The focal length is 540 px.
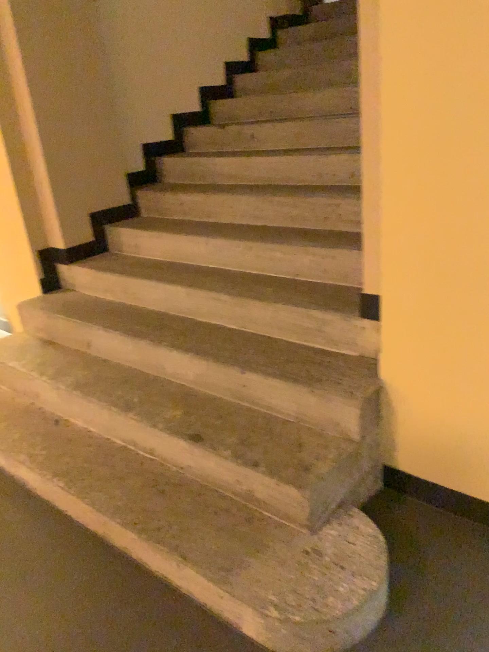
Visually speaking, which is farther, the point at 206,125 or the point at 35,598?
the point at 206,125

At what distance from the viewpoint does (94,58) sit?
3.09 metres

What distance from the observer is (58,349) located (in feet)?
9.20

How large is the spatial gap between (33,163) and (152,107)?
999 mm

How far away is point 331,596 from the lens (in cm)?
144

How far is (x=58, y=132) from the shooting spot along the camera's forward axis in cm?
297

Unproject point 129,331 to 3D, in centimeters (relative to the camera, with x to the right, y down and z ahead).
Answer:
(-53, 6, 252)

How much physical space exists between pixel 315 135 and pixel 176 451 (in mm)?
2050

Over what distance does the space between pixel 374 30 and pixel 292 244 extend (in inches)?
47.8

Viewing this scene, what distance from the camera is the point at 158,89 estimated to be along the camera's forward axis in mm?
3619

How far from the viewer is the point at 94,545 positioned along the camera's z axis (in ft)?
6.23

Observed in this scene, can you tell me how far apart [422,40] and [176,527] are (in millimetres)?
1585

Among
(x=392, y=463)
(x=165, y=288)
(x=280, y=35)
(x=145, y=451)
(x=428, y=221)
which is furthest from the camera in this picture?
(x=280, y=35)

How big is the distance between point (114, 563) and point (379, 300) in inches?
49.9

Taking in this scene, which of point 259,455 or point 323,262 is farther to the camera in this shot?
point 323,262

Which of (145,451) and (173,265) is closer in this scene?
(145,451)

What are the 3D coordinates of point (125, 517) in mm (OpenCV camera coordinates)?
(-398, 665, 1817)

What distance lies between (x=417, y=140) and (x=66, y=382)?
1.79 metres

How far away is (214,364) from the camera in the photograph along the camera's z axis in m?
2.15

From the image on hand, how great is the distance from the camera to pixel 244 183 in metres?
3.15

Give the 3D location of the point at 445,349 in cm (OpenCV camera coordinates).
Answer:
(62, 9, 166)

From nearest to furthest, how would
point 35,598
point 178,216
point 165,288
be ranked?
1. point 35,598
2. point 165,288
3. point 178,216

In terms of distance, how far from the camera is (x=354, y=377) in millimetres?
1914
